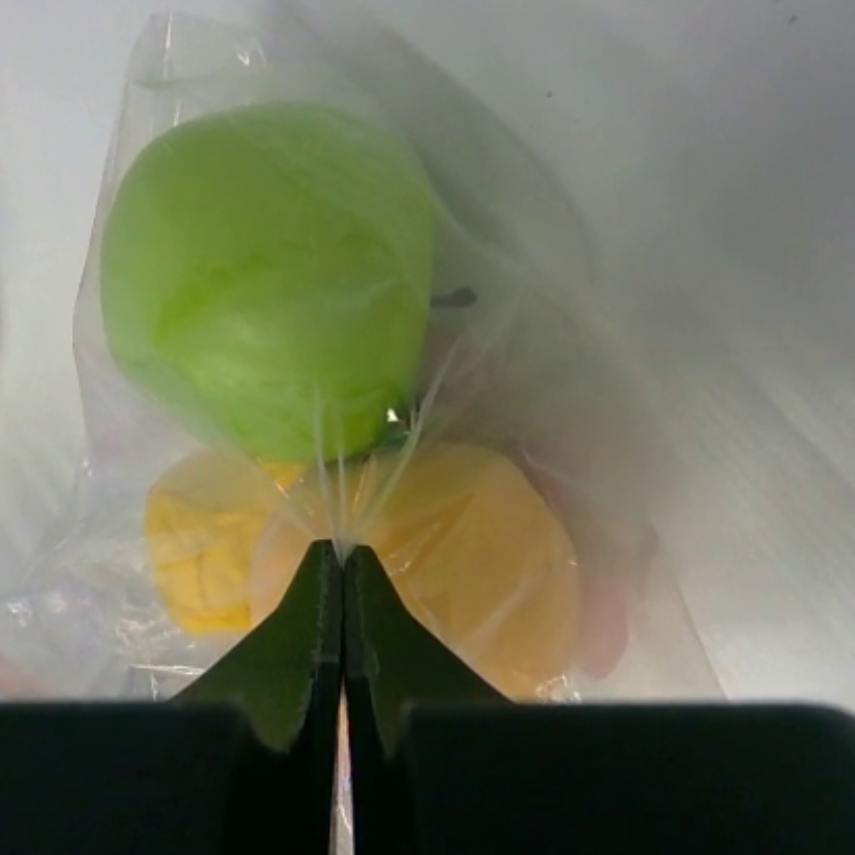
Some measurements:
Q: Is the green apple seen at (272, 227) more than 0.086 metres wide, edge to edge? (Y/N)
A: N.
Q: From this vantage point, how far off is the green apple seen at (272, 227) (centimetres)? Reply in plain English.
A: The range from the camera to the green apple seen at (272, 227) is 15.6 centimetres.
